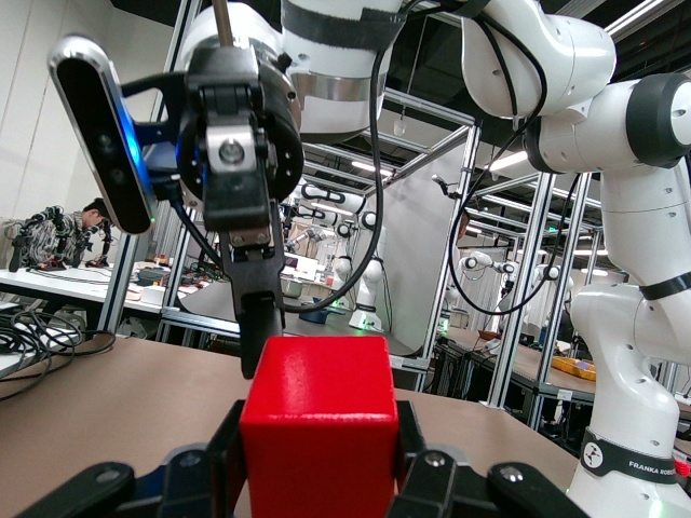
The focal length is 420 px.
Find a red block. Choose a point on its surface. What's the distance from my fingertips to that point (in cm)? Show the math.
Where the fingertips would meet: pixel (322, 421), depth ~ 16.4 cm
Red block: pixel (320, 416), depth ~ 12.2 cm
Ahead = object depth - fingertip depth = 12.2 - 16.4 = -4.2 cm
Right of the fingertips ~ 0.2 cm
Down from the fingertips ~ -1.8 cm
Straight-line distance = sqrt(ahead**2 + right**2 + down**2) = sqrt((-4.2)**2 + 0.2**2 + (-1.8)**2) = 4.6 cm
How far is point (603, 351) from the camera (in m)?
0.672
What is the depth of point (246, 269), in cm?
23.5
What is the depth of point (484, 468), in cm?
81.5
